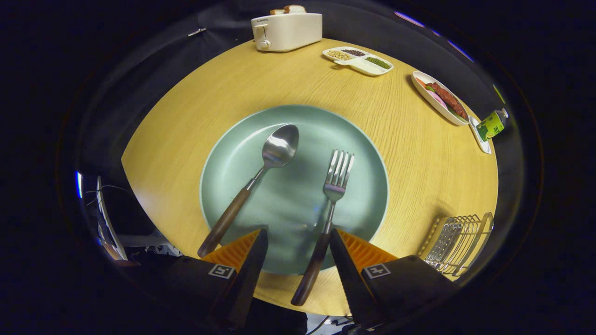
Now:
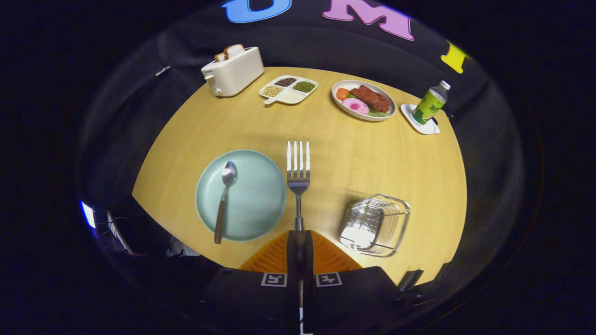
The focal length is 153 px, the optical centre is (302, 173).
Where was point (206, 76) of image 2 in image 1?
[257, 25]
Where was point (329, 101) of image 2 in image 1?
[409, 86]
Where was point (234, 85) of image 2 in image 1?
[289, 40]
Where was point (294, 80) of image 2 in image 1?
[363, 54]
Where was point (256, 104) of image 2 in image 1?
[317, 64]
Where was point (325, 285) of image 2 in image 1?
on the gripper
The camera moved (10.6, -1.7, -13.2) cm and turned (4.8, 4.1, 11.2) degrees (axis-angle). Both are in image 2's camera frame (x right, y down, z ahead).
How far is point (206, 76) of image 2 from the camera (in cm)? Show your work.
Same point in image 1: (257, 25)
Lens distortion: too large to triangulate
Estimated depth ≈ 32.5 cm
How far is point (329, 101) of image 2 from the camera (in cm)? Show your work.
Same point in image 1: (409, 86)
Lens distortion: too large to triangulate
Estimated depth ≈ 40.7 cm
